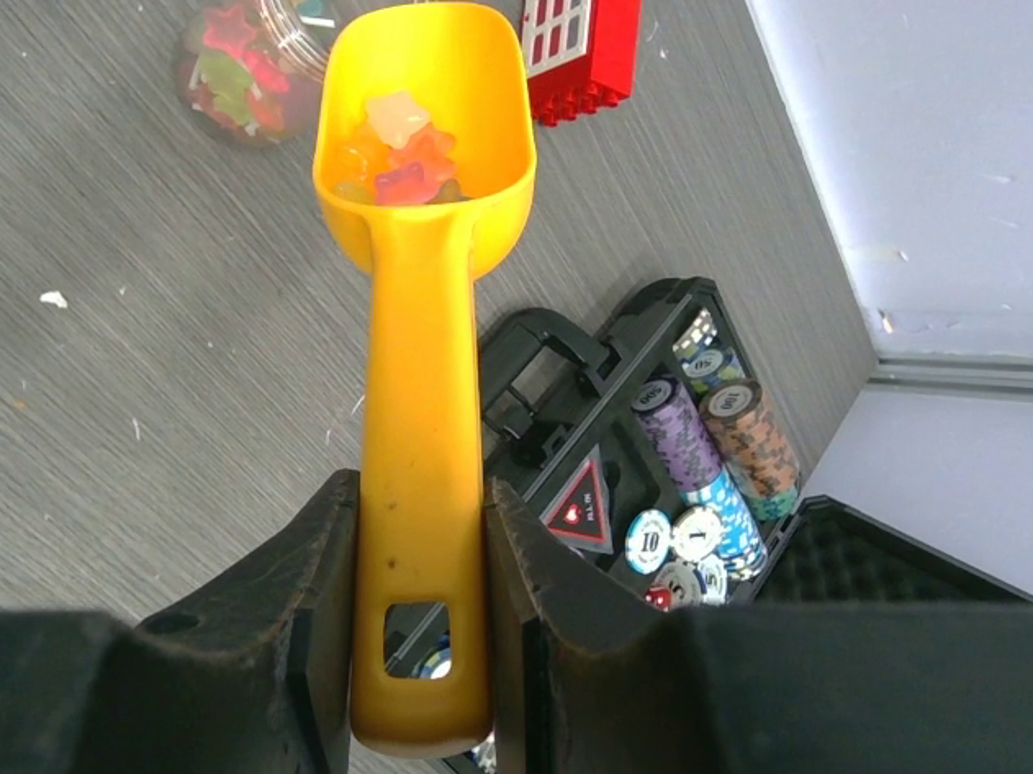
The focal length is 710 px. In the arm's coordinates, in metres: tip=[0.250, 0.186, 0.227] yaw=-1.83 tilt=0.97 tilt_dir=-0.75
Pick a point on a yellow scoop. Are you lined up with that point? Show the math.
Yellow scoop: at (433, 49)
Spot straight below the gripper: (166, 417)
Error right in the image ≈ 0.051 m
Error up in the image ≈ 0.125 m
Image right, in the arm's axes = (cos(yaw), sin(yaw)) = (cos(-1.83), sin(-1.83)) = (-0.256, -0.967)
Image up, in the arm's axes = (-sin(yaw), cos(yaw)) = (0.967, -0.256)
Move = error right * image right + error up * image up = 0.051 * (-0.256, -0.967) + 0.125 * (0.967, -0.256) = (0.108, -0.081) m
New position = tip + move = (0.250, 0.186) + (0.108, -0.081) = (0.358, 0.105) m
Distance to move = sqrt(0.108^2 + (-0.081)^2) = 0.135 m
Lined up (within 0.02 m)? 0.135 >= 0.02, so no
